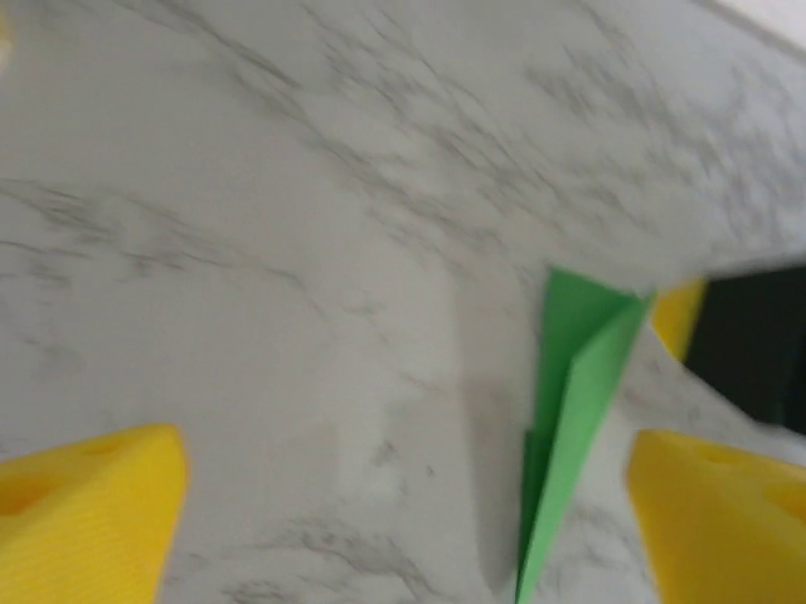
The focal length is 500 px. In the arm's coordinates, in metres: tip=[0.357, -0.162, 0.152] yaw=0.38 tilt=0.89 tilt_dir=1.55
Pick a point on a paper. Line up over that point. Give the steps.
Paper: pixel (592, 321)
Going straight down, the gripper lands at: (271, 445)
Error right in the image ≈ 0.187 m
Error up in the image ≈ 0.075 m
Image right, in the arm's axes = (cos(yaw), sin(yaw)) = (cos(0.38), sin(0.38)) = (0.929, 0.371)
Image up, in the arm's axes = (-sin(yaw), cos(yaw)) = (-0.371, 0.929)
Move = error right × image right + error up × image up = 0.187 × (0.929, 0.371) + 0.075 × (-0.371, 0.929) = (0.146, 0.139) m
New position = tip + move = (0.357, -0.162) + (0.146, 0.139) = (0.503, -0.023) m
Distance to move = √(0.146² + 0.139²) = 0.202 m
Lined up to begin with (within 0.02 m)? 0.202 ≥ 0.02, so no
